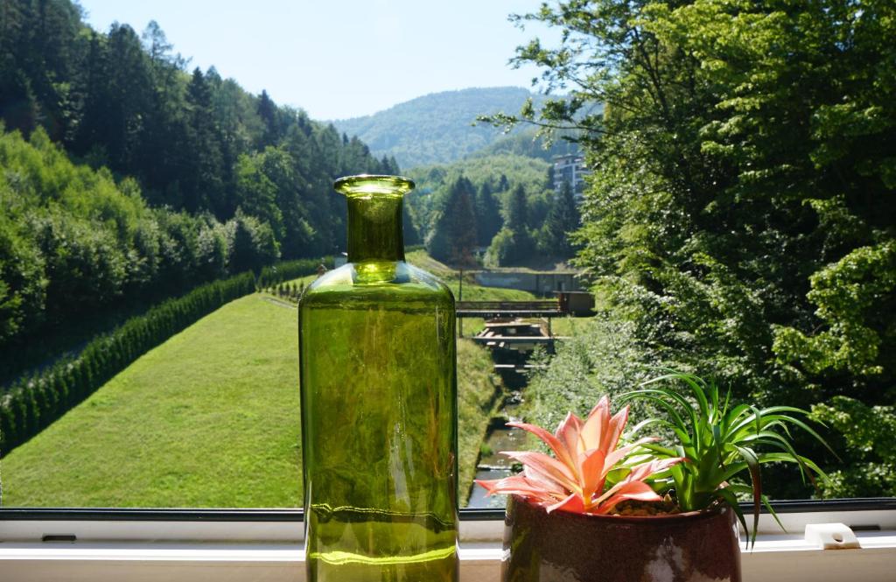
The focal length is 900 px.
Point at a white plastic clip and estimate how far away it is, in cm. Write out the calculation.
Position in the image: (831, 536)
Edges: (806, 532), (857, 541)
Size in pixels = sqrt((857 - 806)**2 + (541 - 532)**2) = 52 px
Physical size ~ 4.0 cm
Distance = focal length * physical size / size in pixels = 900 * 4.0 / 52 = 69.2 cm
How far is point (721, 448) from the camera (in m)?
0.530
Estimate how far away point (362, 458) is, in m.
0.566
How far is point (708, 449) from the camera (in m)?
0.531
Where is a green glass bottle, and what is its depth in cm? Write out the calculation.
Position in the image: (377, 405)
Edges: (374, 176), (384, 581)
Size in pixels = sqrt((384 - 374)**2 + (581 - 176)**2) = 405 px
Physical size ~ 25.5 cm
Distance = focal length * physical size / size in pixels = 900 * 25.5 / 405 = 56.7 cm
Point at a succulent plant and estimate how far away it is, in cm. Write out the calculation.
Position in the image: (722, 442)
Edges: (624, 396), (826, 478)
Size in pixels = sqrt((826 - 624)**2 + (478 - 396)**2) = 218 px
Physical size ~ 13.2 cm
Distance = focal length * physical size / size in pixels = 900 * 13.2 / 218 = 54.5 cm
